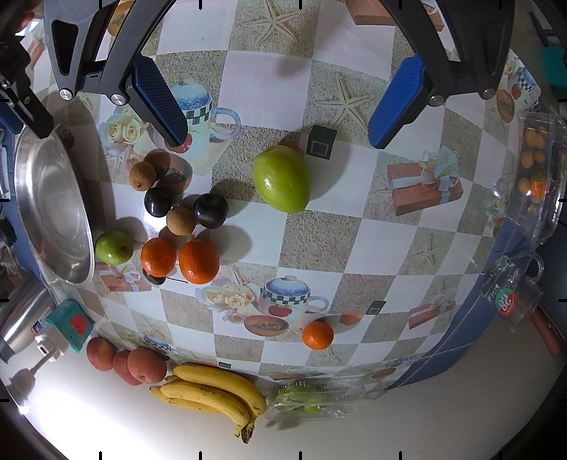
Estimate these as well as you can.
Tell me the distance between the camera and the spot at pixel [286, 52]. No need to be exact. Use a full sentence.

Looking through the camera, the spot at pixel [286, 52] is about 14cm away.

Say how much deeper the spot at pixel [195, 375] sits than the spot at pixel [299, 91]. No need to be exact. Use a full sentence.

Depth-wise, the spot at pixel [195, 375] exceeds the spot at pixel [299, 91] by 11cm.

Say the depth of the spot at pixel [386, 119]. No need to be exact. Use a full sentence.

The estimated depth of the spot at pixel [386, 119] from the camera is 9cm.

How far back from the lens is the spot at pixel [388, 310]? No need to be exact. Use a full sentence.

The distance between the lens and the spot at pixel [388, 310] is 23cm.

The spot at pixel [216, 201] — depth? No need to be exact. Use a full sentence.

From the look of it, the spot at pixel [216, 201] is 16cm from the camera.

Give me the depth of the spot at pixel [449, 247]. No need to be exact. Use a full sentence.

From the viewpoint of this photo, the spot at pixel [449, 247] is 20cm away.

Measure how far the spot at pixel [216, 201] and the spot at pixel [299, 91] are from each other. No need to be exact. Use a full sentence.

The spot at pixel [216, 201] and the spot at pixel [299, 91] are 11cm apart.

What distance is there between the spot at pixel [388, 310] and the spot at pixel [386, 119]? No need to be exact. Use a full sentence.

The distance from the spot at pixel [388, 310] to the spot at pixel [386, 119] is 24cm.

